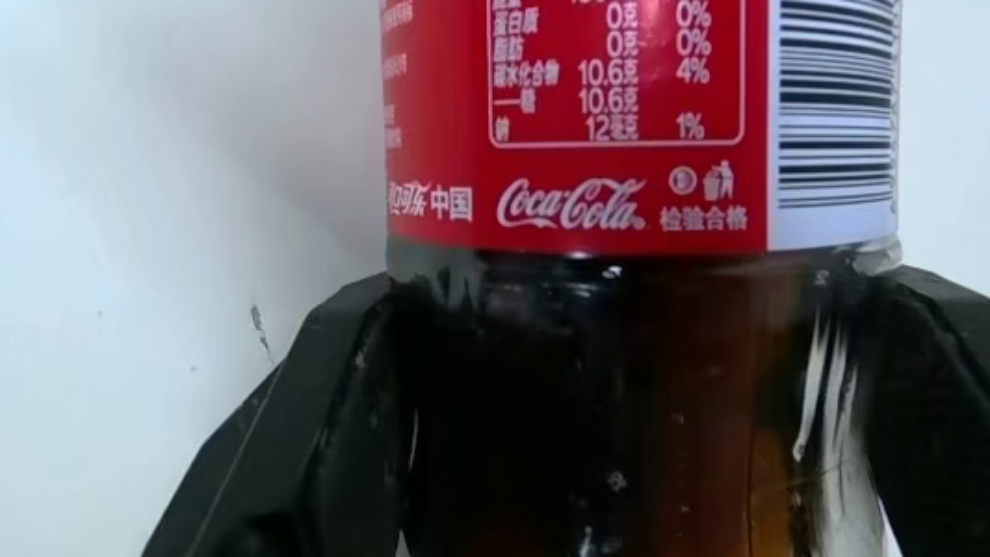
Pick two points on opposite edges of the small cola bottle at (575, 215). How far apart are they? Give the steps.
Physical span ≈ 5.6 cm
Endpoints: (389, 215), (896, 215)
Span in the image = 896 - 389 = 507 px
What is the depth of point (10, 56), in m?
0.093
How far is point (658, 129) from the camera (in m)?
0.065
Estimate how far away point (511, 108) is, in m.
0.068
